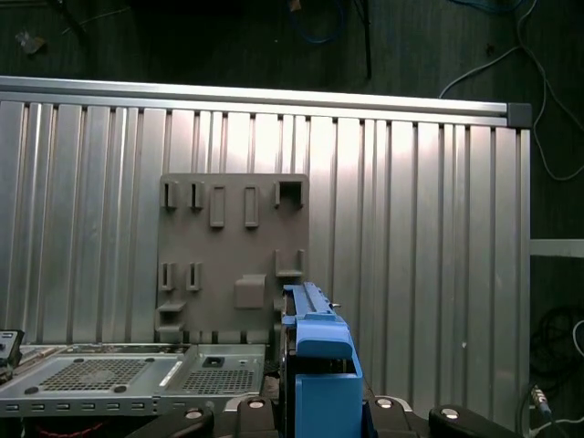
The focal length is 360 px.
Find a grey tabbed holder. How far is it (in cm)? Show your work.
Pixel: (234, 230)
Edge pixels: (230, 343), (234, 174)
Span in the image = √((234 - 230)² + (343 - 174)²) = 169 px
Real span ≈ 23.5 cm
Depth = focal length · real span / span in the image = 360 · 23.5 / 169 = 50.1 cm
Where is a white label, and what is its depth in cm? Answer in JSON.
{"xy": [177, 365], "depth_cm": 40.4}
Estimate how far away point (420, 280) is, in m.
0.52
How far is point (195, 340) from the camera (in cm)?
49.6
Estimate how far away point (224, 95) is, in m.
0.52
